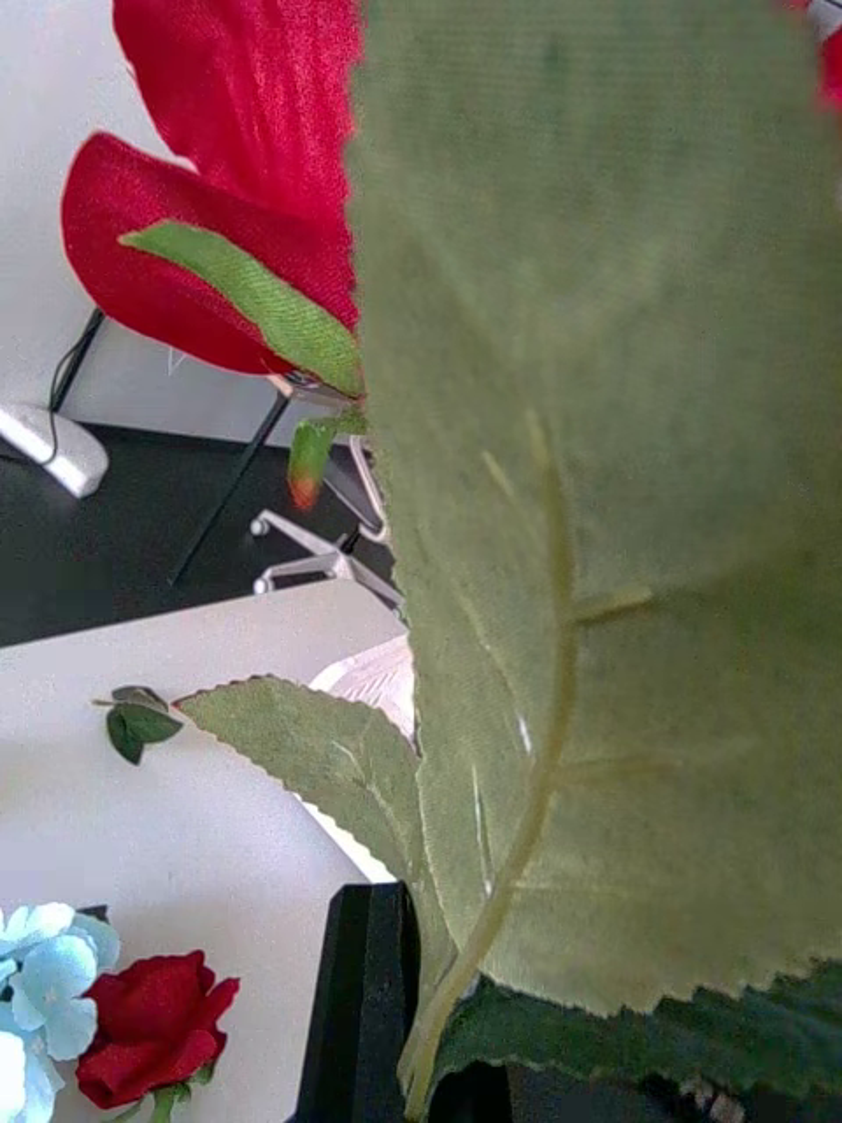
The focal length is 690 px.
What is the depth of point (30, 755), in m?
0.515
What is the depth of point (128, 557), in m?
2.119
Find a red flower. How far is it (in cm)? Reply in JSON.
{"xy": [162, 1020], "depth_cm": 38.0}
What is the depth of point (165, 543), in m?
2.304
